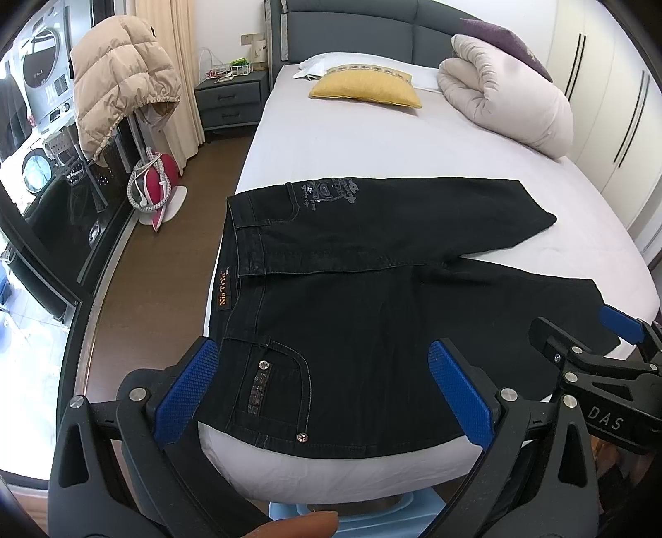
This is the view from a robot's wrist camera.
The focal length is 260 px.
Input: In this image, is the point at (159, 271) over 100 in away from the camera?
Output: no
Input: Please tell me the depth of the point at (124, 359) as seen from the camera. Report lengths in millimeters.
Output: 776 mm
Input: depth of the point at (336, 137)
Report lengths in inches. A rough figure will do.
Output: 25 in
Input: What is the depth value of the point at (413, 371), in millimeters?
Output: 261 mm
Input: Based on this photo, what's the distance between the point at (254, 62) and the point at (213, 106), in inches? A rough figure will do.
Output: 20 in
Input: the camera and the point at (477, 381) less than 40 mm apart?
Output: no
